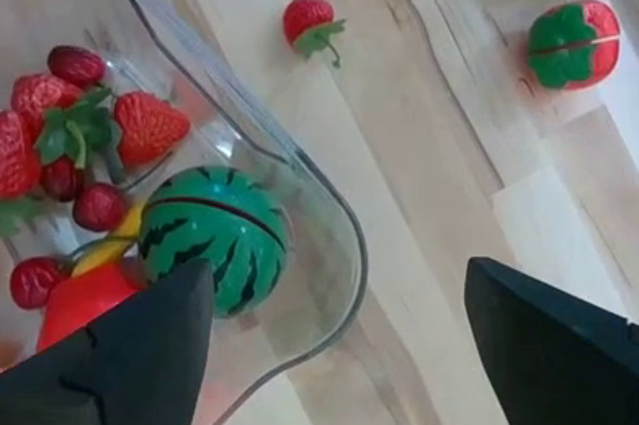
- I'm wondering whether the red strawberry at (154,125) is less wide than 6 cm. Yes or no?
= Yes.
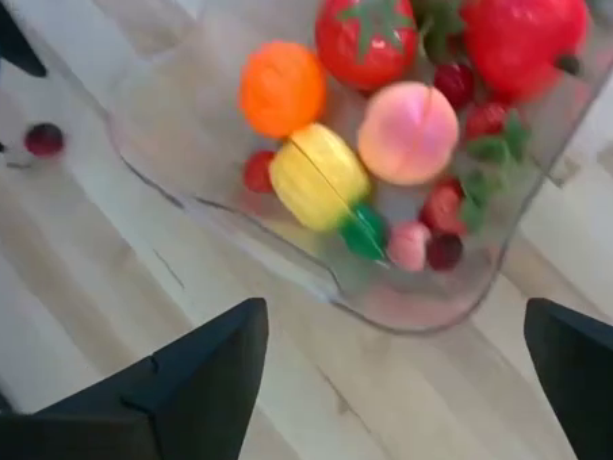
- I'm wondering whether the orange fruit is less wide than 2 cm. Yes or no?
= No.
